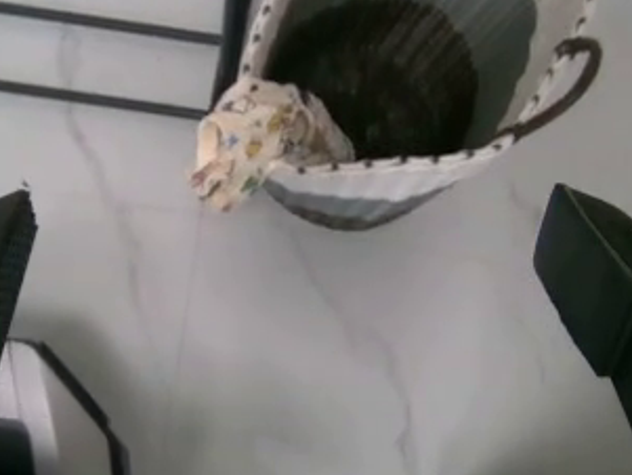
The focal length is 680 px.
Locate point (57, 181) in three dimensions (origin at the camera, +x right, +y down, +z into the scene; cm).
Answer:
(-42.2, -9.1, 106.5)

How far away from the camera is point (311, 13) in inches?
38.93

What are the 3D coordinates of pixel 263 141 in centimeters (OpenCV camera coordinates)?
(-5.1, -8.9, 62.8)

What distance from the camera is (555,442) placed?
3.703 feet

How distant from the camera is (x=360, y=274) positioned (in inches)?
44.34

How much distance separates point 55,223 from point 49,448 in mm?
414

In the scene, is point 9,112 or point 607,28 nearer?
point 9,112

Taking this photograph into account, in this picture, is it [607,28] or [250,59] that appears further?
[607,28]

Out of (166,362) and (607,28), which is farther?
(607,28)

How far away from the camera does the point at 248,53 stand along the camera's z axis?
0.690 m

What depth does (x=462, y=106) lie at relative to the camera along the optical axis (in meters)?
1.087

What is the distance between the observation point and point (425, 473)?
3.548ft

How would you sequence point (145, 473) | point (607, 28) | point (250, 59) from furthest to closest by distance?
1. point (607, 28)
2. point (145, 473)
3. point (250, 59)

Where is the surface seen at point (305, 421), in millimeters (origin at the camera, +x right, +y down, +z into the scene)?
(-20, 284, 1063)

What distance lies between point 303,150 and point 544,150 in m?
0.660

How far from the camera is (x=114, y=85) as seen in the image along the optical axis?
1116 millimetres

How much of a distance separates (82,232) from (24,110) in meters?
0.233

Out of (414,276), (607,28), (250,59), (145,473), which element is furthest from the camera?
(607,28)

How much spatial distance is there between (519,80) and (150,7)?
0.642 metres

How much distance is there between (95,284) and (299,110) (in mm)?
526

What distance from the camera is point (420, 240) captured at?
45.53 inches

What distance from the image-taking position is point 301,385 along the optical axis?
1072 mm

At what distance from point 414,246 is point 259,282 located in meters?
0.266
